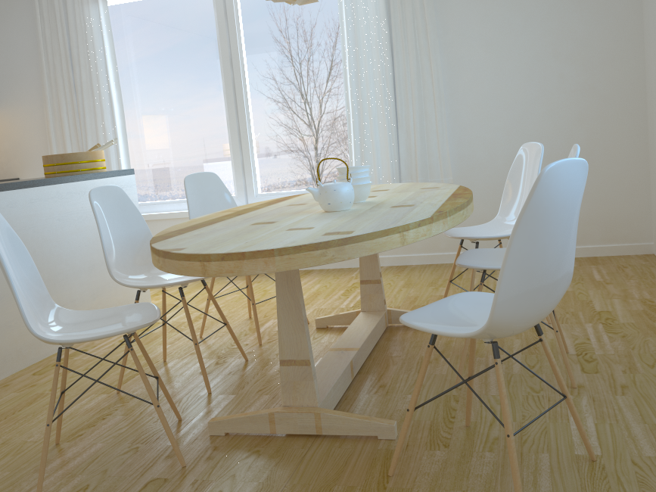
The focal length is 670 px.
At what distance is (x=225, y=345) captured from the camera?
11.6 feet

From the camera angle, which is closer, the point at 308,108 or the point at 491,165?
the point at 491,165

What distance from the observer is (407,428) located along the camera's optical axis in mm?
1980

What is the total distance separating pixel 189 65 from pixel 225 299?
2090mm

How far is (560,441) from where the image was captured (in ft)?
6.93

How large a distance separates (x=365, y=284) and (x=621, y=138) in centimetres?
236

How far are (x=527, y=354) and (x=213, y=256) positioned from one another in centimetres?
166

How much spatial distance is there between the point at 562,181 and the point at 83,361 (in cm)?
274

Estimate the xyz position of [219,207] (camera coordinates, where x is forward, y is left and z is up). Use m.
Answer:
(3.87, 0.62, 0.23)

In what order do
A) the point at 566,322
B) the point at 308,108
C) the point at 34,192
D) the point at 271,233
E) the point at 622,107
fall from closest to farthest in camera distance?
the point at 271,233 → the point at 566,322 → the point at 34,192 → the point at 622,107 → the point at 308,108

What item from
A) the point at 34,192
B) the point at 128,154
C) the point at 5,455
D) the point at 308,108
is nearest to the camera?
the point at 5,455

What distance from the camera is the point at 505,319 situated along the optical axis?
1.68 metres

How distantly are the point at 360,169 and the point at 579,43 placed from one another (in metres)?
2.60

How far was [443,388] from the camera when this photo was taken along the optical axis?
2.64 metres

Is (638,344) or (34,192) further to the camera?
(34,192)

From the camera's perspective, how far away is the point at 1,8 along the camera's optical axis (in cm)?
578

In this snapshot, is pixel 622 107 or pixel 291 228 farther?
pixel 622 107

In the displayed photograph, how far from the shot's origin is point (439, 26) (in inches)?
190

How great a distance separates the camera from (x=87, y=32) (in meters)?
5.50

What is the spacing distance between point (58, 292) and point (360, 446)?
7.43ft

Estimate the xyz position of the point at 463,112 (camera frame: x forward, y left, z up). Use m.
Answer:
(4.88, -1.00, 0.98)

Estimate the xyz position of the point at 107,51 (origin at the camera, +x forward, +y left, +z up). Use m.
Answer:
(5.51, 1.82, 1.61)

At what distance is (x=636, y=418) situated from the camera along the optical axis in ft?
7.24
